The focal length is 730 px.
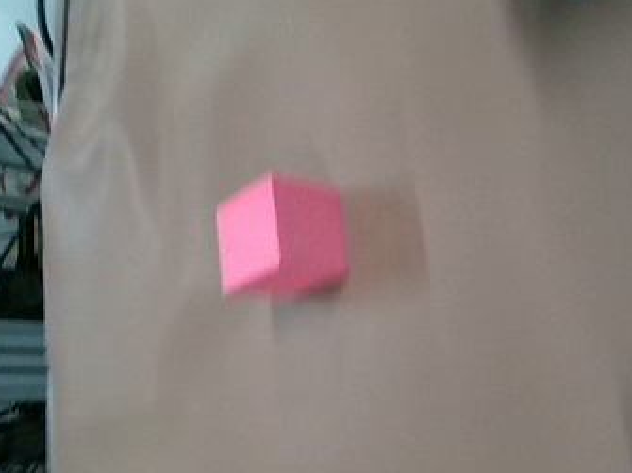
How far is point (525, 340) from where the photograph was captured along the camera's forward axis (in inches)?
14.78

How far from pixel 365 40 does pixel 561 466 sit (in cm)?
29.6

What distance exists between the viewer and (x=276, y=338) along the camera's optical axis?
1.713 feet

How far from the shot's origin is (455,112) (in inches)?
16.95

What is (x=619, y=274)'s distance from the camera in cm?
34.4

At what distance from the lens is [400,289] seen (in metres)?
0.442

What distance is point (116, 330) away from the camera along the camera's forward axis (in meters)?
0.697

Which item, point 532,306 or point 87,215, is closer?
point 532,306

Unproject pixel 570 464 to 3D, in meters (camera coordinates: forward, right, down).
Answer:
(0.347, 0.123, 0.111)

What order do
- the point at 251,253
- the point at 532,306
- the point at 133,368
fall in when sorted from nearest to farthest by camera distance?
the point at 532,306 < the point at 251,253 < the point at 133,368

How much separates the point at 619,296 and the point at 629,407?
0.169 ft

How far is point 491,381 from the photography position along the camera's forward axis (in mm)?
387

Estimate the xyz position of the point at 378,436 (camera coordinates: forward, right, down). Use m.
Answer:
(0.439, 0.038, 0.122)

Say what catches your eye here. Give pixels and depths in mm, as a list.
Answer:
- pink cube (282, 236): 446 mm

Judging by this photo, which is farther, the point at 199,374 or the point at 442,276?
the point at 199,374

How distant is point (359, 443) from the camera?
0.450 meters

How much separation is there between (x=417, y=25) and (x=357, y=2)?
0.064 m

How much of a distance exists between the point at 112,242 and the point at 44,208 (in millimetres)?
183
